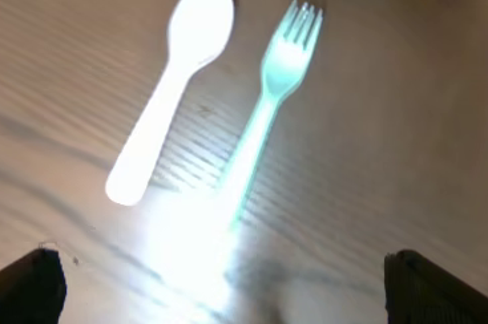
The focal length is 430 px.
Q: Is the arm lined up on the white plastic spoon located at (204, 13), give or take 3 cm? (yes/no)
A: yes
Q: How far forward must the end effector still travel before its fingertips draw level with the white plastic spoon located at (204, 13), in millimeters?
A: roughly 195 mm
